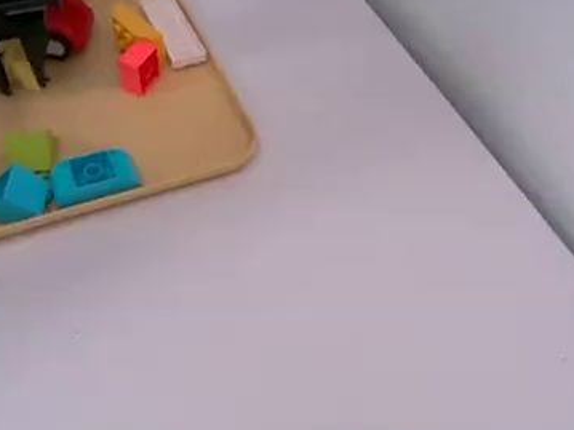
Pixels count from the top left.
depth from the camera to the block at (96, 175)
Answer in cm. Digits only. 45.4
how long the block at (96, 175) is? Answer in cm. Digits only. 6.1
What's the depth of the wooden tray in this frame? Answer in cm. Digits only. 51.4
